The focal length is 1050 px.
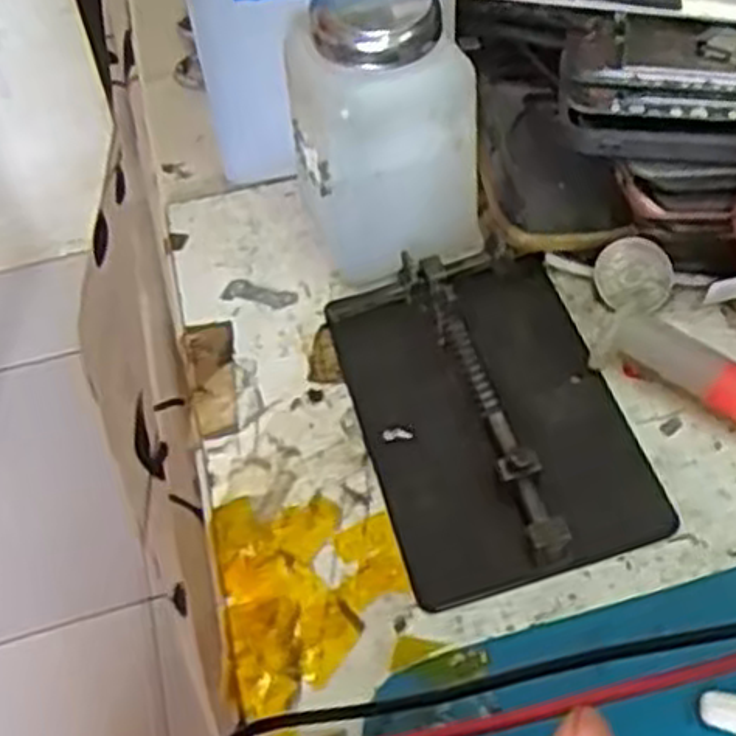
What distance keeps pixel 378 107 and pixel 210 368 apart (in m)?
0.107

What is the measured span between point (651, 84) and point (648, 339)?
87 millimetres

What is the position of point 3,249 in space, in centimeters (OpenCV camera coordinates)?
(-57.6, -19.3, 169.7)

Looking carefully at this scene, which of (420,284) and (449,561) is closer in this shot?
(449,561)

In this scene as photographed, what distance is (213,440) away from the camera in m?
0.343

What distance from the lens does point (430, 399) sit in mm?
345

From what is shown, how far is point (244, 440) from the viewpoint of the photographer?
1.126ft

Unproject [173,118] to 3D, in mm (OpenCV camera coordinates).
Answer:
(-85, -110, 456)

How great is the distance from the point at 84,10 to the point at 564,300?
1.257m

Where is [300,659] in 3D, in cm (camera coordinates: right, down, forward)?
(-1.8, 7.8, 29.8)

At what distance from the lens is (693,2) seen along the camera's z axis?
32.6 cm

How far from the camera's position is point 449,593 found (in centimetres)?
30.4

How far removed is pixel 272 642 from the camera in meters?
0.302

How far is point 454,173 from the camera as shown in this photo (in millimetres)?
346

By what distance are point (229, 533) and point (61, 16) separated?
1292mm

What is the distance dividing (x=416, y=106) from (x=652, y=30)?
112 mm

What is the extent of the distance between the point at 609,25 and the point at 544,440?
0.157 meters

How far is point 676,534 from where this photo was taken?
1.015ft

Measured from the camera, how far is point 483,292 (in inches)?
14.50

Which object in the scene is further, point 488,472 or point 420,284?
point 420,284

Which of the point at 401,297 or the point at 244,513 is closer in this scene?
the point at 244,513
